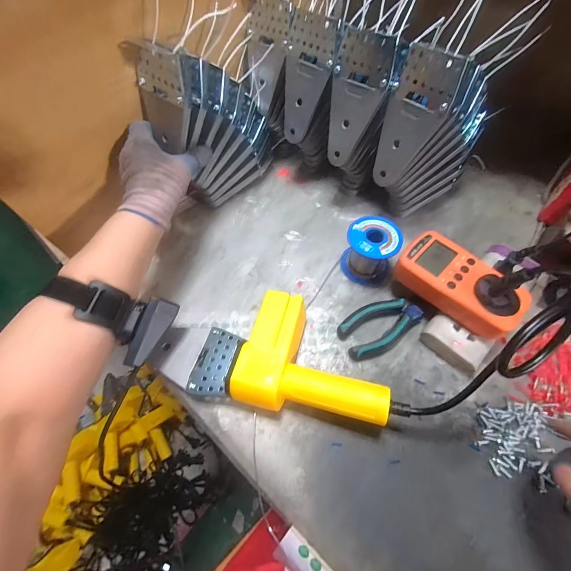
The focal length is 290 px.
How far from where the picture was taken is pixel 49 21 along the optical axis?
247 mm

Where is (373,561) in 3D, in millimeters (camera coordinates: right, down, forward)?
(74, 234, 245)

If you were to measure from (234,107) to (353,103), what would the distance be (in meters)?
0.145

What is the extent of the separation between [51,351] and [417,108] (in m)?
0.403

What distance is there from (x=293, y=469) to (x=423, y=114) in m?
0.380

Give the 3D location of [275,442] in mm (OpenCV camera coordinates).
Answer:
(-10, 157, 288)

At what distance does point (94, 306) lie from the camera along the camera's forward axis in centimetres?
24.4

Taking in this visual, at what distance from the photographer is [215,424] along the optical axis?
298 mm

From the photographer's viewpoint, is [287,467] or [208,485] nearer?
[287,467]

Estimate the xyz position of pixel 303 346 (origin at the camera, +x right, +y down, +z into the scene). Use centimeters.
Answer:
(2.1, 7.2, 33.8)

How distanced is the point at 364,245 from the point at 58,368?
0.311 metres

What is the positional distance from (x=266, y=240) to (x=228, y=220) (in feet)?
0.239

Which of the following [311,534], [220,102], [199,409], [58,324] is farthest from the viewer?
[220,102]

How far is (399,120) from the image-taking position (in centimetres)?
32.0

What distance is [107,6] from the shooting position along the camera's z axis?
0.269 m

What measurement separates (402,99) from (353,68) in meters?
0.065

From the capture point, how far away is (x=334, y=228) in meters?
0.425

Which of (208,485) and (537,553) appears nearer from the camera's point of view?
(537,553)

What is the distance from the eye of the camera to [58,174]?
322 millimetres

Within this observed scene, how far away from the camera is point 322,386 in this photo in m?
0.268

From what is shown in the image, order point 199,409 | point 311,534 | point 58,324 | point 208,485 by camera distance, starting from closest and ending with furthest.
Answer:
point 58,324 < point 311,534 < point 199,409 < point 208,485

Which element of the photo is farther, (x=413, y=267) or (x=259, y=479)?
(x=413, y=267)

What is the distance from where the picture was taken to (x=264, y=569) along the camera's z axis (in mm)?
382
